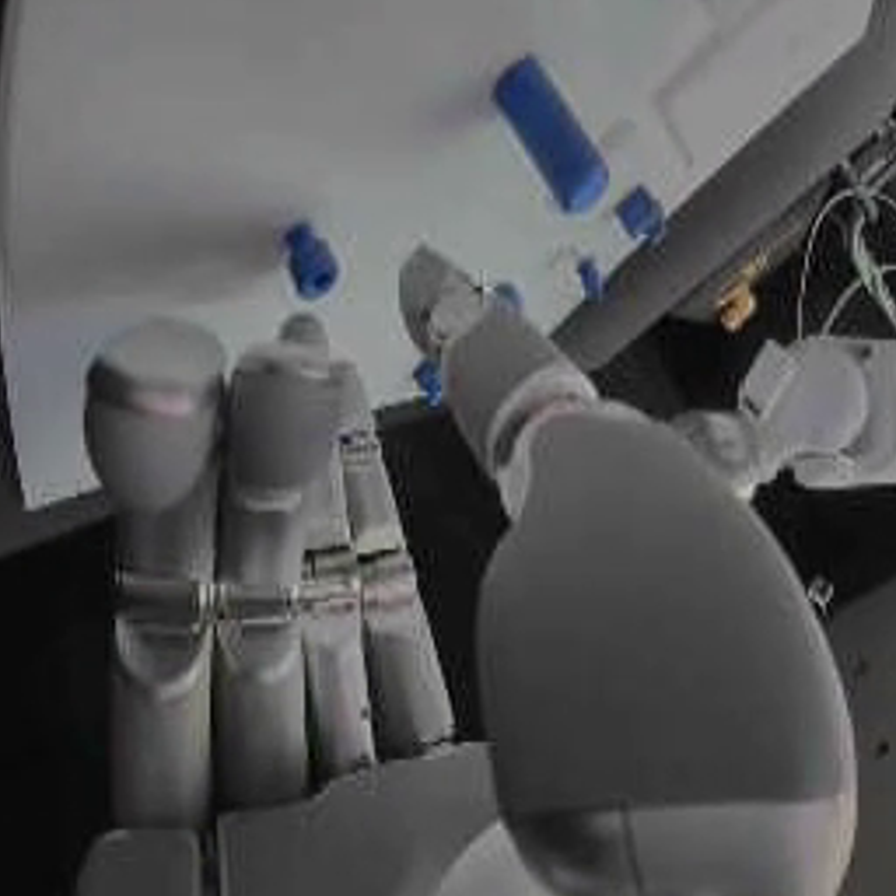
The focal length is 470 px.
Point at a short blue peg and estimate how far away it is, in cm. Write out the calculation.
Position in the image: (551, 134)
Edge pixels: (509, 69), (595, 205)
Size in the image = √((595 - 509)² + (205 - 69)²) = 161 px
Actual size ≈ 4.1 cm
Depth = focal length · actual size / size in the image = 470 · 4.1 / 161 = 12.0 cm
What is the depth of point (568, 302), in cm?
37.9
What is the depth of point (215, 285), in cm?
13.0
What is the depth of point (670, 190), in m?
0.280
